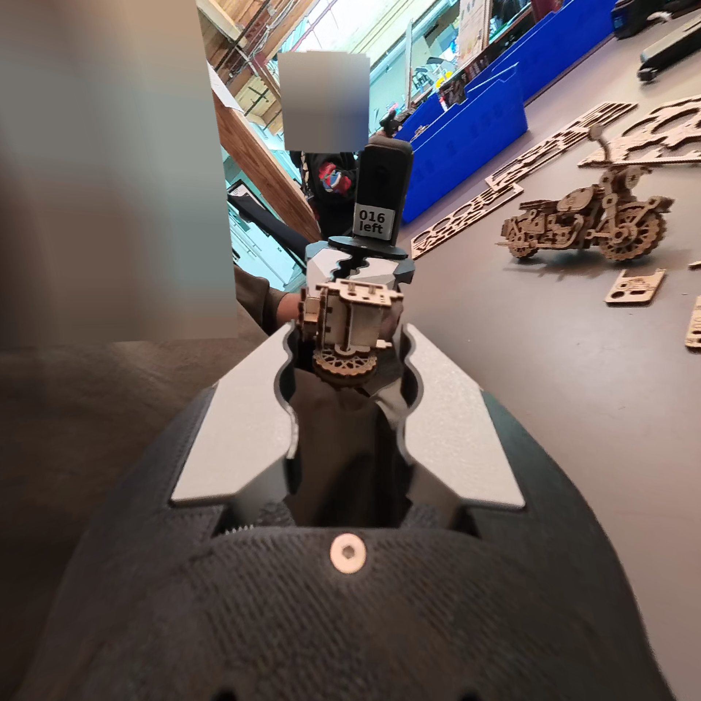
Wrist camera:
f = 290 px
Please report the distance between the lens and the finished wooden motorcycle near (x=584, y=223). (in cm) Around 22.3 centimeters.
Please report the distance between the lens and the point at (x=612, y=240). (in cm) Around 20.5 centimeters.
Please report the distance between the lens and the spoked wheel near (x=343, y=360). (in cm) Around 14.6 centimeters.
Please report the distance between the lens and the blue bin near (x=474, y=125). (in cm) Around 53.1 centimeters.
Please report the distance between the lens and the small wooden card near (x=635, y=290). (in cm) Around 18.9 centimeters.
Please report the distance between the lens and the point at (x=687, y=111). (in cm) Around 28.0 centimeters.
